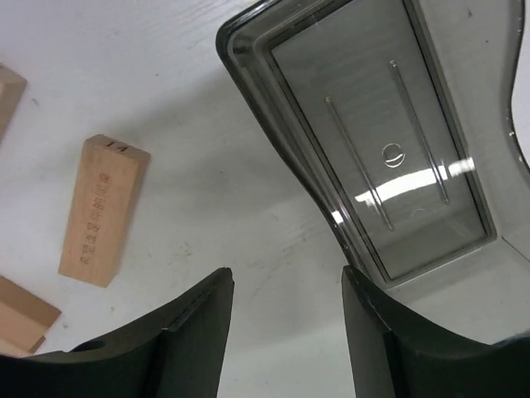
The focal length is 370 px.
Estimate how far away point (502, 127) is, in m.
0.179
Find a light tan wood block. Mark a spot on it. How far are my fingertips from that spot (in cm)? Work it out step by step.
Where the fingertips would meet: at (286, 274), depth ≈ 14.9 cm
Light tan wood block: at (113, 167), depth ≈ 16.3 cm
Ahead = object depth - fingertip depth = 16.3 - 14.9 = 1.4 cm
Right of the fingertips ≈ -7.8 cm
Down from the fingertips ≈ -4.6 cm
Total distance = √(ahead² + right² + down²) = √(1.4² + (-7.8)² + (-4.6)²) = 9.2 cm
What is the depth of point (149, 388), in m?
0.066
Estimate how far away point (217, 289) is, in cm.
11.7
